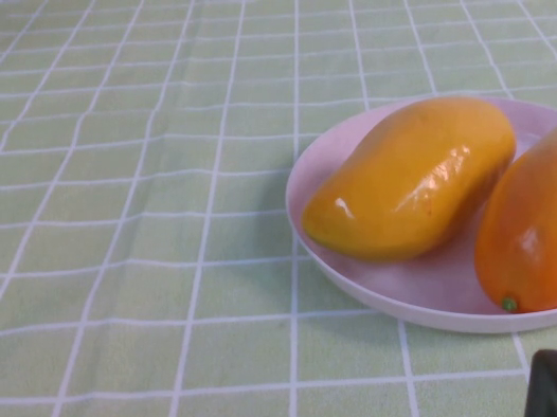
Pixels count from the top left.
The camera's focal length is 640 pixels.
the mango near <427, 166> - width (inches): 2.5
